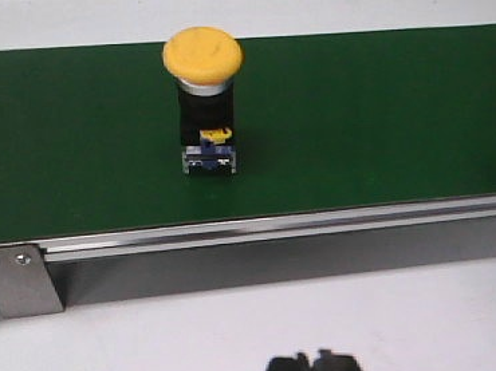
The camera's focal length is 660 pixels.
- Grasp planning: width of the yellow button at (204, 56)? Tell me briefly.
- Best guess: 37 mm.
